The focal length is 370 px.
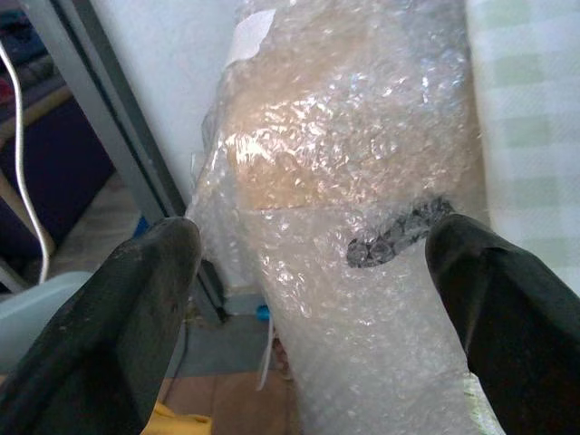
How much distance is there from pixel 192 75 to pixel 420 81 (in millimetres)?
589

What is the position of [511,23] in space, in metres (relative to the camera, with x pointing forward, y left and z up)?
(0.127, -0.075, 0.068)

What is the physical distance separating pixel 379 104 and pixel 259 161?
5.9 centimetres

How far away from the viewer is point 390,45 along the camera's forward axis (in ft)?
0.50

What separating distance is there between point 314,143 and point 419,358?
13.5cm

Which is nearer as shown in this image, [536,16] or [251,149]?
[536,16]

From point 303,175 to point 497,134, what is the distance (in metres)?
0.08

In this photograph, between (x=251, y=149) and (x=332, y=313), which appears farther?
(x=332, y=313)

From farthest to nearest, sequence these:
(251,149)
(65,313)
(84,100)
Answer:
(84,100)
(251,149)
(65,313)

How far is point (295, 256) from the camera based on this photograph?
0.625 feet

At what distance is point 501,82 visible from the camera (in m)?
0.13

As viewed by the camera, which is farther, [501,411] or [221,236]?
[221,236]

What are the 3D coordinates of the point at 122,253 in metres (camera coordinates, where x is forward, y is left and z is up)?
(0.074, 0.035, -0.007)

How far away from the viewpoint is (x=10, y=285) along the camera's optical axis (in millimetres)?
1041

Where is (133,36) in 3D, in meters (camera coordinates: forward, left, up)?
(0.612, 0.268, 0.304)

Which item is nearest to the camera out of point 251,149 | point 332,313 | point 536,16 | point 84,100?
point 536,16

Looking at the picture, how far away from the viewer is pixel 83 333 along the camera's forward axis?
0.188 feet

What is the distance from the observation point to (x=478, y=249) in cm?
7.6

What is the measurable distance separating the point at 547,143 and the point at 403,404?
17.6 centimetres

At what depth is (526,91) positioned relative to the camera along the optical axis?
12.6cm

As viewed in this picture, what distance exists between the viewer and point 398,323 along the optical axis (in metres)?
0.20

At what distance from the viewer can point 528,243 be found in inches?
4.99

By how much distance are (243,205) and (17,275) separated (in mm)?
1186
